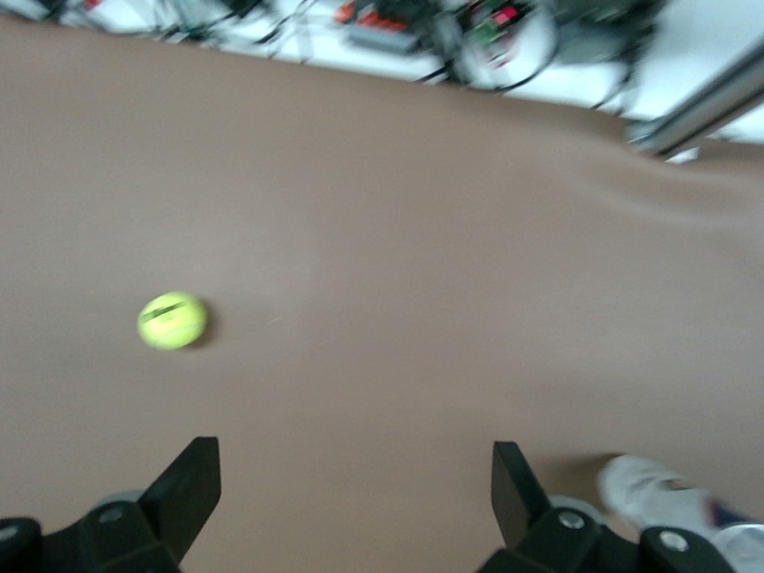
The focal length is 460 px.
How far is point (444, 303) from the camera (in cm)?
60.0
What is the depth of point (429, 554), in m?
0.58
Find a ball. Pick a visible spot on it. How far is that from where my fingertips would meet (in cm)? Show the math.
Where the fingertips would meet: at (356, 466), depth ≈ 16.4 cm
Ball: at (173, 319), depth ≈ 55.5 cm
Ahead = object depth - fingertip depth = 55.5 - 16.4 = 39.1 cm
Right of the fingertips ≈ -24.5 cm
Down from the fingertips ≈ -2.9 cm
Total distance = sqrt(ahead^2 + right^2 + down^2) = sqrt(39.1^2 + (-24.5)^2 + (-2.9)^2) = 46.2 cm
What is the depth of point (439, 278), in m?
0.60
